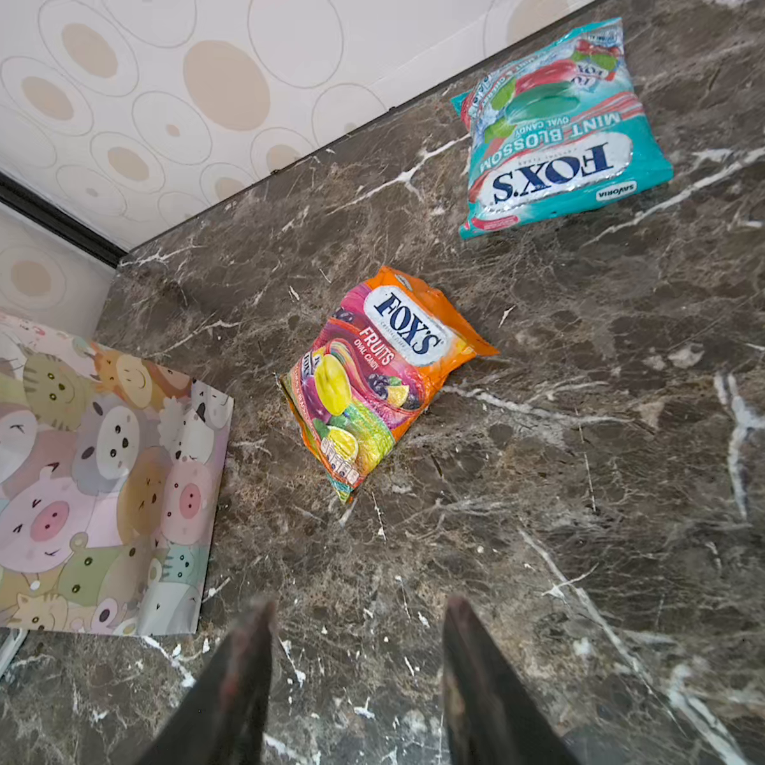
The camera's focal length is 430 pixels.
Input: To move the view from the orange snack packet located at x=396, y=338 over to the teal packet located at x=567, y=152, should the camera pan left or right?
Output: right
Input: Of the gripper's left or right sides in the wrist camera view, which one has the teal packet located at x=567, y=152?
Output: right
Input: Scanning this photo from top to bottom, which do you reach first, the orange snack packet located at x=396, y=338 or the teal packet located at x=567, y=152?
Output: the teal packet
